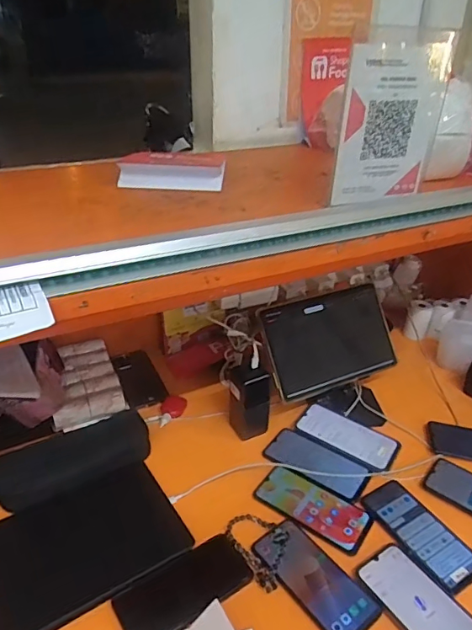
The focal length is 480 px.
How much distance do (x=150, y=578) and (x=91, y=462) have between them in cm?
16.6

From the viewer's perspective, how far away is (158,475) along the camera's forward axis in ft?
2.602

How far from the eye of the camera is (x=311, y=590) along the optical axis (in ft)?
1.964

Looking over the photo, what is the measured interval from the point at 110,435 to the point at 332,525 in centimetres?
33.6

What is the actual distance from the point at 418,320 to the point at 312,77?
55.9 centimetres

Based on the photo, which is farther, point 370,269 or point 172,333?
point 370,269

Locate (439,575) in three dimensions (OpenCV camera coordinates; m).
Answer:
(0.263, 0.337, 0.620)

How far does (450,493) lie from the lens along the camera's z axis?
0.731 m

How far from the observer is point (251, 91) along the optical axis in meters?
0.864

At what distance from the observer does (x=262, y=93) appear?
2.881 feet

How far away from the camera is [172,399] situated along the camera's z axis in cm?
89.4

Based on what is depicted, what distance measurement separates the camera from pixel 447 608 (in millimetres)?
578

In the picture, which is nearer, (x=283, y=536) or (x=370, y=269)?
(x=283, y=536)

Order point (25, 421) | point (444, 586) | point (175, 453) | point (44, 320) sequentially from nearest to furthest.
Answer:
point (44, 320), point (444, 586), point (25, 421), point (175, 453)

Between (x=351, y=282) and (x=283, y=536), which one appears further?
(x=351, y=282)

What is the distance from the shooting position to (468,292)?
1.114 metres

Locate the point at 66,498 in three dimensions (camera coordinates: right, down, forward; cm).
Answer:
(-22.3, 24.0, 63.3)

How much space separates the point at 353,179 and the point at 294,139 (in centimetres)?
35.3

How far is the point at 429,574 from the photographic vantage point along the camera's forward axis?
2.025 feet

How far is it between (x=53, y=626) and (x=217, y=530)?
0.228 m

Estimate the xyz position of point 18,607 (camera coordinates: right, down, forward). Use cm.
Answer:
(-25.4, 34.3, 56.4)

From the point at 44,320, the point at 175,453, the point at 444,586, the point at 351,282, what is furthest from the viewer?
the point at 351,282

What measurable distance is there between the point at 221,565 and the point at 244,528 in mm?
58
